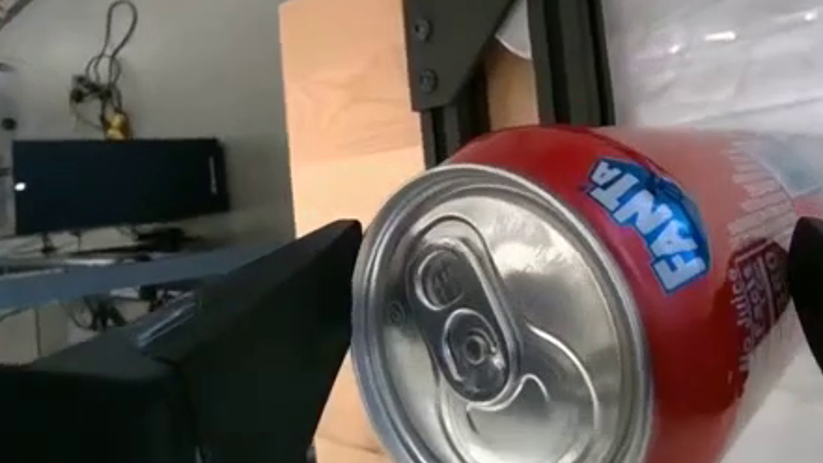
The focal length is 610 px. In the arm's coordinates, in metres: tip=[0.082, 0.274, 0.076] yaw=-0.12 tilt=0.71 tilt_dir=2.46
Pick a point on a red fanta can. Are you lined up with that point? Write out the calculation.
Red fanta can: pixel (646, 271)
Spot straight below the gripper: (557, 251)
Offset right in the image ≈ 0.024 m
Offset up in the image ≈ 0.002 m
Image right, in the arm's axes = (cos(yaw), sin(yaw)) = (cos(-0.12), sin(-0.12)) = (0.993, -0.120)
Image up, in the arm's axes = (-sin(yaw), cos(yaw)) = (0.120, 0.993)
Move = offset right * image right + offset up * image up = 0.024 * (0.993, -0.120) + 0.002 * (0.120, 0.993) = (0.024, -0.001) m
New position = tip + move = (0.082, 0.274) + (0.024, -0.001) = (0.106, 0.273) m
Distance to move = sqrt(0.024^2 + (-0.001)^2) = 0.024 m
Lined up (within 0.02 m)? 0.024 >= 0.02, so no
